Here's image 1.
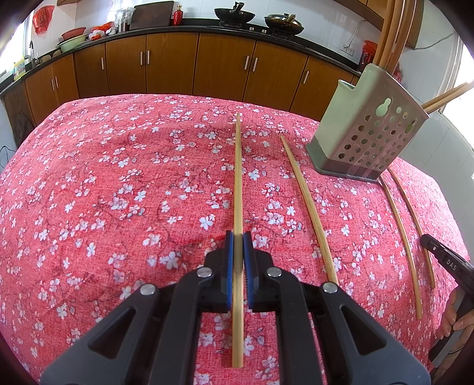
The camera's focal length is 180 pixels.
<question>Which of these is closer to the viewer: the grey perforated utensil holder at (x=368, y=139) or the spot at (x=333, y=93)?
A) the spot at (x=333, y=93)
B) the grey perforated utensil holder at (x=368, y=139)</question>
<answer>B) the grey perforated utensil holder at (x=368, y=139)</answer>
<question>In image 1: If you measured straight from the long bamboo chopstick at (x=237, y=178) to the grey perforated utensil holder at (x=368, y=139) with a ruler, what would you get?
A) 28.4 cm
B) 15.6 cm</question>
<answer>B) 15.6 cm</answer>
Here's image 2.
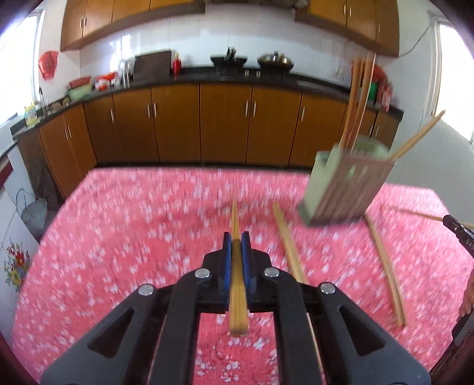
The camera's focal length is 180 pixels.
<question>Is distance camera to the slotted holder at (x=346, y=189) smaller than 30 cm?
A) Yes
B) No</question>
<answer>A) Yes</answer>
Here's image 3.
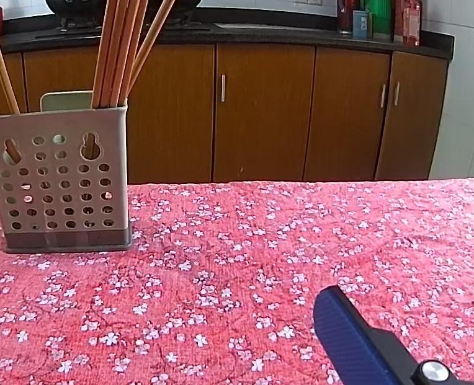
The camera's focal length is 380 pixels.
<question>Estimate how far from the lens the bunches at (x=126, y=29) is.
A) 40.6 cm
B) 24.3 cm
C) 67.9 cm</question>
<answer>B) 24.3 cm</answer>
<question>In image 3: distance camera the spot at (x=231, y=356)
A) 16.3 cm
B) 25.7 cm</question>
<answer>B) 25.7 cm</answer>
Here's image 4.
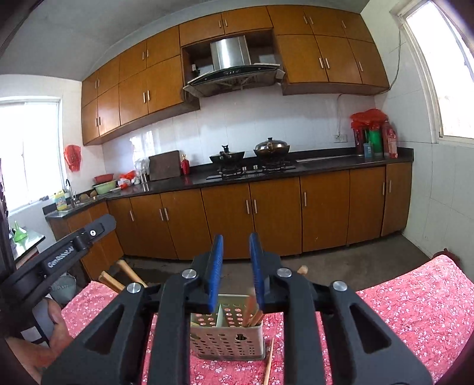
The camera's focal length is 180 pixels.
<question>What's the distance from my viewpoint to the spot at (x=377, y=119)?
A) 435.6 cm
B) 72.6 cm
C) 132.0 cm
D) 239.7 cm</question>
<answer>C) 132.0 cm</answer>
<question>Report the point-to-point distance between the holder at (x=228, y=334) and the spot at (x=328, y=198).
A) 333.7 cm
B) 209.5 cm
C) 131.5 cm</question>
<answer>C) 131.5 cm</answer>
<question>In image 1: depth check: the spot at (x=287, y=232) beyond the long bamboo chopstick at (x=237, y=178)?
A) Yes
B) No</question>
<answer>B) No</answer>
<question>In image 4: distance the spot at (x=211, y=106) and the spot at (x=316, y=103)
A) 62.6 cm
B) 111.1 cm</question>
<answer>B) 111.1 cm</answer>
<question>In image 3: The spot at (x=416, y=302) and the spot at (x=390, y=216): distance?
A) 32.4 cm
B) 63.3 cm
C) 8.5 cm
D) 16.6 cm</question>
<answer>D) 16.6 cm</answer>
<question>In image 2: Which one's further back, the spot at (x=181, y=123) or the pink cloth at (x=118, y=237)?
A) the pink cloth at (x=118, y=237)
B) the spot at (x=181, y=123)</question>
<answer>B) the spot at (x=181, y=123)</answer>
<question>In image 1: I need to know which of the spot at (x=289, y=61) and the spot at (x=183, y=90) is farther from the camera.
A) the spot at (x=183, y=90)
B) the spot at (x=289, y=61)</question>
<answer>A) the spot at (x=183, y=90)</answer>
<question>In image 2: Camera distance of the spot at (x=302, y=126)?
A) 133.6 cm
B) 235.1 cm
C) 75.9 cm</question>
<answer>A) 133.6 cm</answer>
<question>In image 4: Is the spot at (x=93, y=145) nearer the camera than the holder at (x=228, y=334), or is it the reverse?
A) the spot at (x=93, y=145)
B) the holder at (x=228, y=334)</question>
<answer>B) the holder at (x=228, y=334)</answer>
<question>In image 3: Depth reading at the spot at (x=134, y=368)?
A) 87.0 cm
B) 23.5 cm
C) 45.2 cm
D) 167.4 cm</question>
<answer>B) 23.5 cm</answer>
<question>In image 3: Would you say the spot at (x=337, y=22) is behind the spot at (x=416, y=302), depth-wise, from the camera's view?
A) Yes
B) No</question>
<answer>A) Yes</answer>
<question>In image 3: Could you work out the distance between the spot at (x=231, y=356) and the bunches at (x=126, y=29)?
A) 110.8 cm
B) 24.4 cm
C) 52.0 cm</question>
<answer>B) 24.4 cm</answer>
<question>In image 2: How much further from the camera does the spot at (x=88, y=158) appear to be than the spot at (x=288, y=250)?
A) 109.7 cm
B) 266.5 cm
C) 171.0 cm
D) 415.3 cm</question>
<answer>A) 109.7 cm</answer>
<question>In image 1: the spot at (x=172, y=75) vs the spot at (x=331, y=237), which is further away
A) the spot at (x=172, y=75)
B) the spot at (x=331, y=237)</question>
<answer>A) the spot at (x=172, y=75)</answer>
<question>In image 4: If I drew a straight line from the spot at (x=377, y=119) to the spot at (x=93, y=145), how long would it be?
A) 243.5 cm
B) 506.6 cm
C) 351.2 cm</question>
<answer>C) 351.2 cm</answer>
